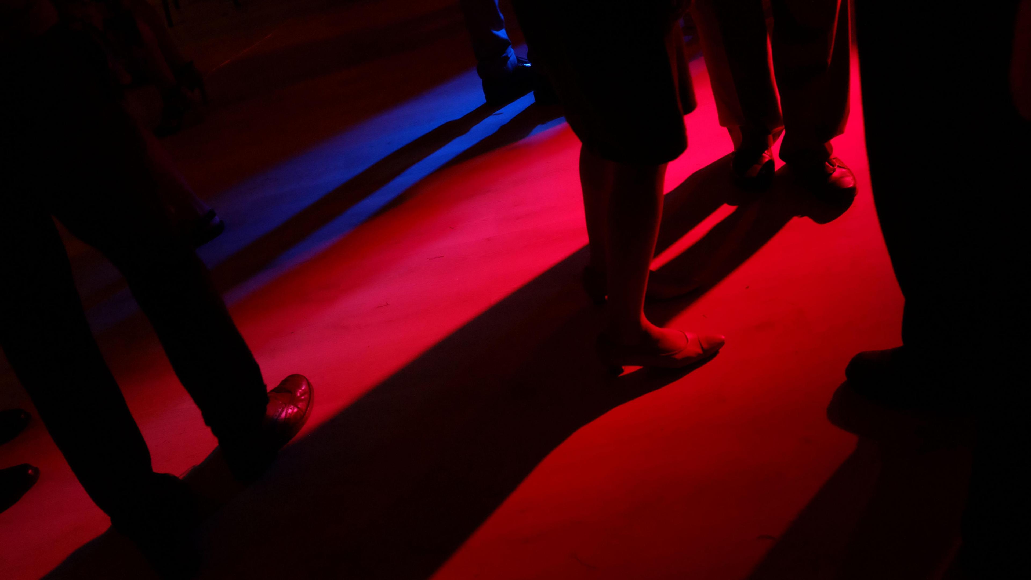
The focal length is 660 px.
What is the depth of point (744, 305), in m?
1.28
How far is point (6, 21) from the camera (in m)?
0.93
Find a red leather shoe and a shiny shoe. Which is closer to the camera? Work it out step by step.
Red leather shoe: at (288, 409), depth ~ 129.0 cm
Shiny shoe: at (659, 359), depth ~ 114.9 cm
Compare the depths: 114.9 < 129.0
Closer to the camera: shiny shoe
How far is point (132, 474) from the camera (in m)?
1.03
